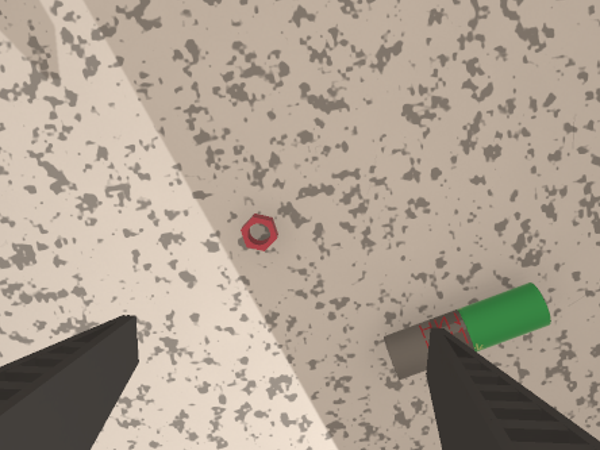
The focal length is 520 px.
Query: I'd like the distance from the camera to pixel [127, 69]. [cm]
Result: Approx. 15.2 centimetres
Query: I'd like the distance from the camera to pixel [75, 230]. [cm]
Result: Approx. 16.4 centimetres
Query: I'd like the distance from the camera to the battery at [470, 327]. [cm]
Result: Approx. 15.5 centimetres
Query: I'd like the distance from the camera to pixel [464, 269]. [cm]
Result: Approx. 16.4 centimetres
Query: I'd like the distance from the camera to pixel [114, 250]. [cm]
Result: Approx. 16.5 centimetres
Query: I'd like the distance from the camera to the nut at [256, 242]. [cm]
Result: Approx. 16.0 centimetres
